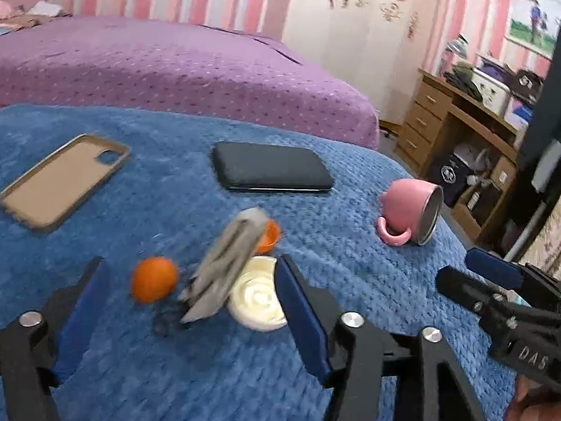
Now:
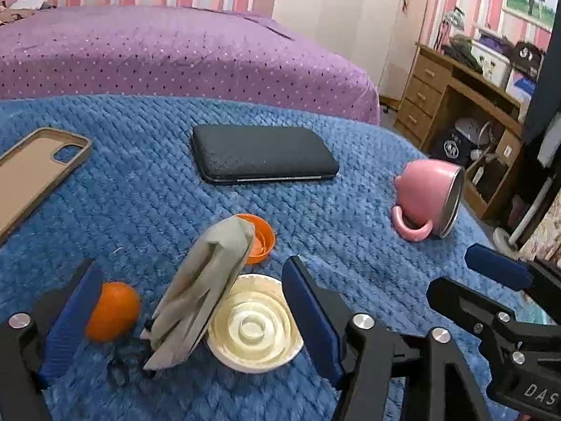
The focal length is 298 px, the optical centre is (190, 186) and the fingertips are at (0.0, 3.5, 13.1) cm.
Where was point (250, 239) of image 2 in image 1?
[266, 225]
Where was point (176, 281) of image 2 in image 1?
[216, 249]
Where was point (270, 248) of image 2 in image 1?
[275, 241]
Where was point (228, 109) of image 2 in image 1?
[243, 129]
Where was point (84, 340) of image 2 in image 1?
[132, 301]
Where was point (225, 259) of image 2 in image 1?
[250, 234]
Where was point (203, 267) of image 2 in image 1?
[233, 239]
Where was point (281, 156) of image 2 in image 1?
[286, 171]
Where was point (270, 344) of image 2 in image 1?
[275, 310]
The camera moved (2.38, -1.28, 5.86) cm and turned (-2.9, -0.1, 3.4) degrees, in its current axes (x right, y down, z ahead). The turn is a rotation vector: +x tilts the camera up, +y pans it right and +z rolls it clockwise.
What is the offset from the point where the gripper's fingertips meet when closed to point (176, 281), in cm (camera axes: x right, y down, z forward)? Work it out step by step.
Same point in image 1: (216, 249)
Lens distortion: small
Corrected for the turn = (216, 249) rotated by (2.9, 0.1, -3.4) degrees = (219, 232)
Shift in y = 232 - 281 = -49 px
Pixels from centre = 232 - 186 = 46 px
Depth = (focal length * move down - pixels from centre * move ahead) / shift = (298 * (-1.28) - 46 * 5.86) / (-49) = (-381.44 - 269.56) / (-49) = -651 / (-49) = 13.3 cm
Right of the camera ≈ -0.6 cm
Down from the camera ≈ 4.4 cm
From the fingertips = (right, down, depth) - fingertips = (-0.6, 4.4, 13.3) - (0.0, 3.5, 13.1) = (-0.6, 0.9, 0.2) cm
Between the fingers? yes
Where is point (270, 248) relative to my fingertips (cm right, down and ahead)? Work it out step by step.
Same point in image 1: (275, 241)
Lens distortion: small
Corrected for the turn = (275, 241) rotated by (2.9, 0.1, -3.4) degrees = (278, 220)
Shift in y = 220 - 248 = -28 px
Pixels from centre = 220 - 186 = 34 px
Depth = (focal length * move down - pixels from centre * move ahead) / shift = (298 * (-1.28) - 34 * 5.86) / (-28) = (-381.44 - 199.24) / (-28) = -580.68 / (-28) = 20.7 cm
Right of the camera ≈ 5.8 cm
Down from the camera ≈ 4.4 cm
From the fingertips = (right, down, depth) - fingertips = (5.8, 4.4, 20.7) - (0.0, 3.5, 13.1) = (5.8, 0.9, 7.6) cm
Between the fingers? no
